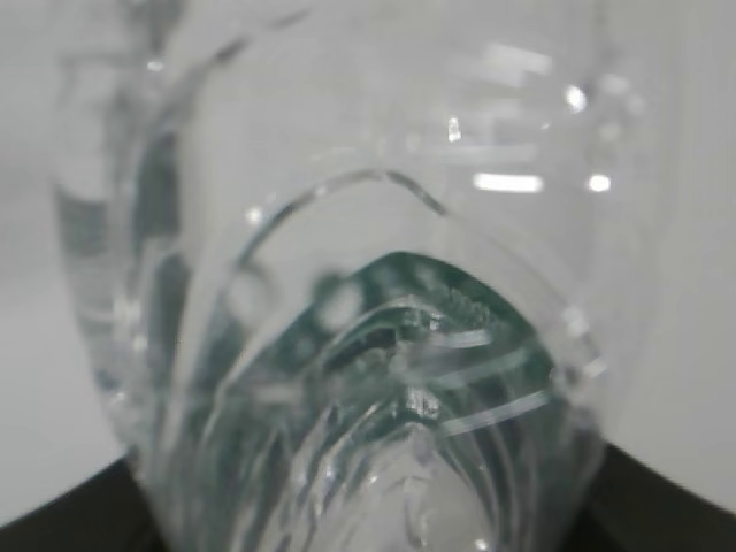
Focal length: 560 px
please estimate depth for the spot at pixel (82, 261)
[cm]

30.4 cm

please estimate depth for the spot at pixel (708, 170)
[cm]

39.8 cm

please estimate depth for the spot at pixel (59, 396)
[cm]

32.4 cm

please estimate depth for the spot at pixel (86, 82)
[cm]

29.0 cm

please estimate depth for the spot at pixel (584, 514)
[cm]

6.6 cm

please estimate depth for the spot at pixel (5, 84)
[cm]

25.8 cm

